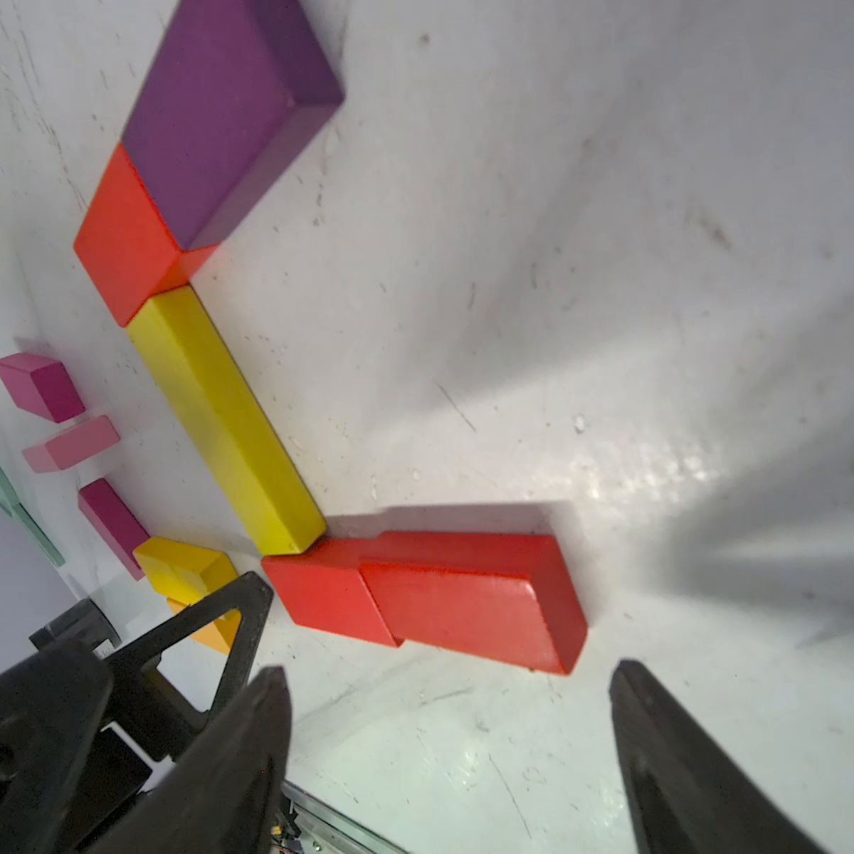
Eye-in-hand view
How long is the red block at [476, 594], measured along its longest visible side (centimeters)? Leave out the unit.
6.3
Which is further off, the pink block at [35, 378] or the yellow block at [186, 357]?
pink block
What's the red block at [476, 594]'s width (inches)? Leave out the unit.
1.3
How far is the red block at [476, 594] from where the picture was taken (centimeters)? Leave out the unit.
11.9
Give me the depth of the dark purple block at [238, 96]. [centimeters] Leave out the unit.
9.2
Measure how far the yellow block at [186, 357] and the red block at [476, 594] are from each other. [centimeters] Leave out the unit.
11.1
